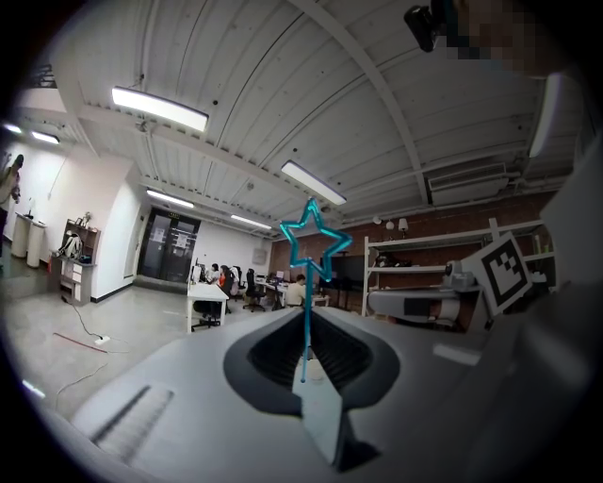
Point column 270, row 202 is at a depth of 11 ft.
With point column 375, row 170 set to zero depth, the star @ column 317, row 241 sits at 8 ft.
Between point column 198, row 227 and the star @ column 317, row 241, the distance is 13 ft.
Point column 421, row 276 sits 7 ft from the camera.
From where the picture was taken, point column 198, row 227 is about 14 ft away.
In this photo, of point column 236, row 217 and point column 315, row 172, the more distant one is point column 236, row 217.
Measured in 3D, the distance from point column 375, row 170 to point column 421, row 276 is 7 ft.
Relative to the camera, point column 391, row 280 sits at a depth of 8 ft.
